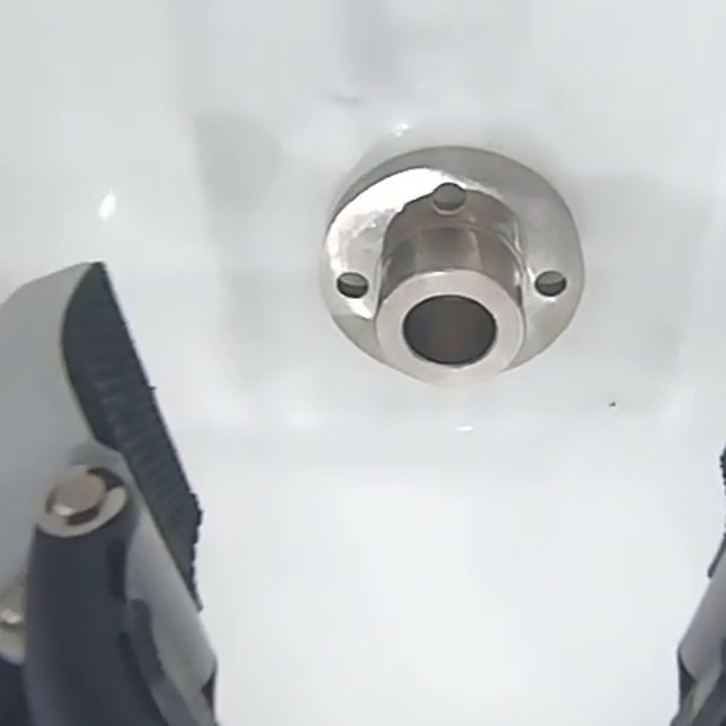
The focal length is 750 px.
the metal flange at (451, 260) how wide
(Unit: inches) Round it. 2 inches
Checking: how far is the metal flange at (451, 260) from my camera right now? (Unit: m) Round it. 0.14 meters
